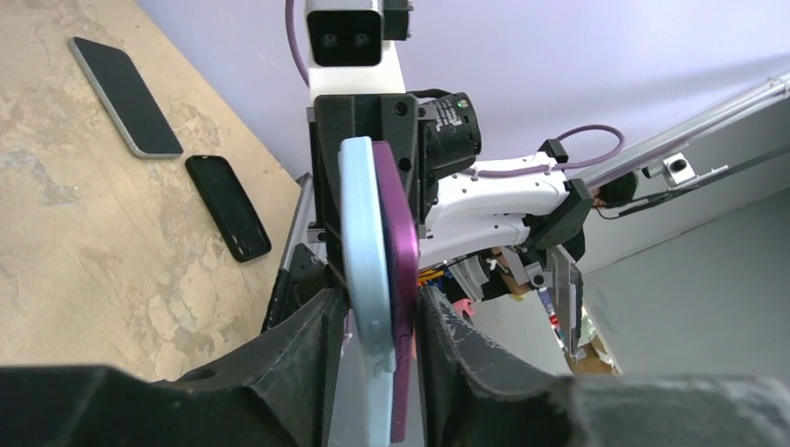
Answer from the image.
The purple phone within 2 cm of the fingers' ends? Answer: Nope
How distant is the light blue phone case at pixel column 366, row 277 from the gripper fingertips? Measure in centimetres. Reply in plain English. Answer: Around 2.9 cm to the light blue phone case.
